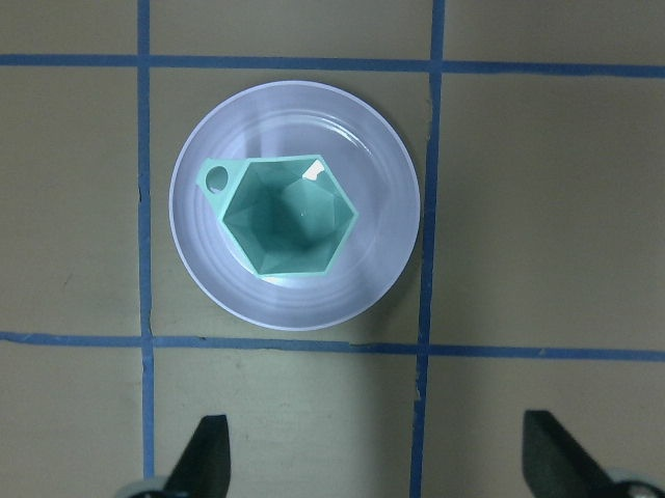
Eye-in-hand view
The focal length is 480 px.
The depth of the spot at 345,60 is 394 mm.
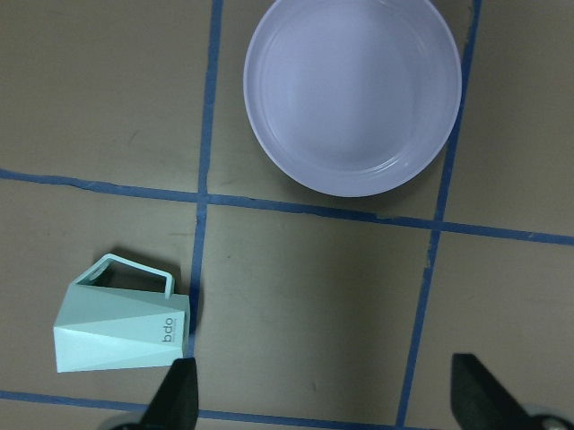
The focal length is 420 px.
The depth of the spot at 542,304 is 454 mm.
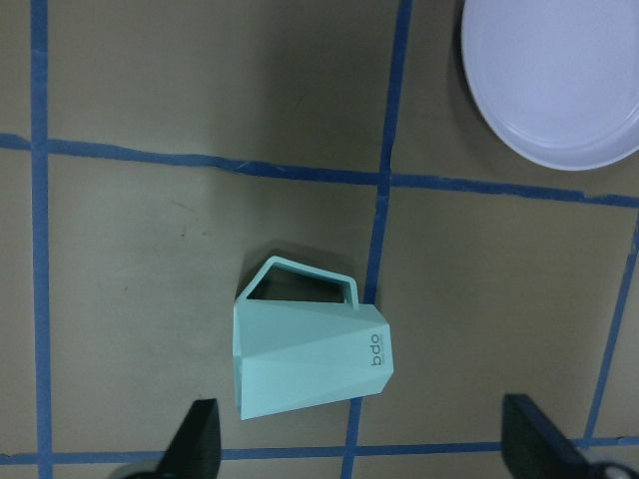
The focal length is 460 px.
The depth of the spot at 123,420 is 358 mm.
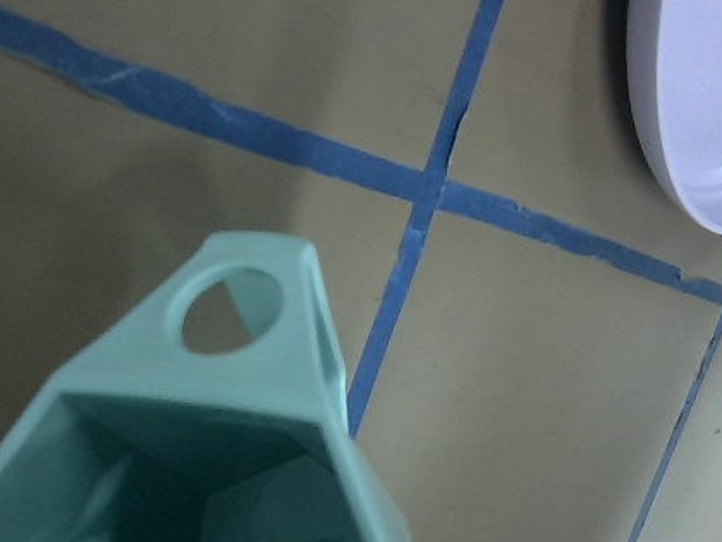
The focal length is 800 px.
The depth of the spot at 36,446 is 141 mm.
